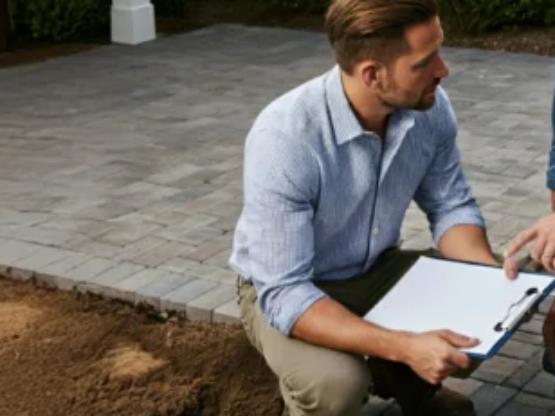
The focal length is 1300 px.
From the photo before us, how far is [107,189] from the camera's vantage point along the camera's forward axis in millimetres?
6543

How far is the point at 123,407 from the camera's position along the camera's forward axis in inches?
166

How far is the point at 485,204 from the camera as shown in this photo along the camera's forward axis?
19.6ft

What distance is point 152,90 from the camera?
8916 millimetres

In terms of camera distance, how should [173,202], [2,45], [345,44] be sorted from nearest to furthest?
[345,44]
[173,202]
[2,45]

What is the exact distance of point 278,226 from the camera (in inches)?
137

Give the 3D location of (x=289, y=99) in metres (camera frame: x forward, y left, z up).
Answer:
(3.59, -0.03, 0.30)

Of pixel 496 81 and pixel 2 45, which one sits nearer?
pixel 496 81

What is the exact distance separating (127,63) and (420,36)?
673 cm

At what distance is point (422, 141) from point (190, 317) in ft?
4.81

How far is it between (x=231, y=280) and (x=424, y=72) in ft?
6.23

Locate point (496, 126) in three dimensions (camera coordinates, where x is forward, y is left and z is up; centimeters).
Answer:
(749, -127, 47)

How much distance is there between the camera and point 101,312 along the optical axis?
503 centimetres

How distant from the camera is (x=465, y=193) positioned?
3.94 metres

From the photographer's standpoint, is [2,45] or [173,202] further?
[2,45]

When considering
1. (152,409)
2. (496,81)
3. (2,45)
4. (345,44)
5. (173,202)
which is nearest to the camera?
(345,44)

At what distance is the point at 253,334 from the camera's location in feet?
12.5

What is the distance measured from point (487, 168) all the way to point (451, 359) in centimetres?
347

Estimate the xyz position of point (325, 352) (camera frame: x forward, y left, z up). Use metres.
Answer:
(3.54, -0.13, -0.39)

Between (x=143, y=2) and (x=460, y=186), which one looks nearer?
(x=460, y=186)

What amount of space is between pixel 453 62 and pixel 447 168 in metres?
5.82

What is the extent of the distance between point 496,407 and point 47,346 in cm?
166

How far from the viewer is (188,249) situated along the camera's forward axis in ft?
18.2
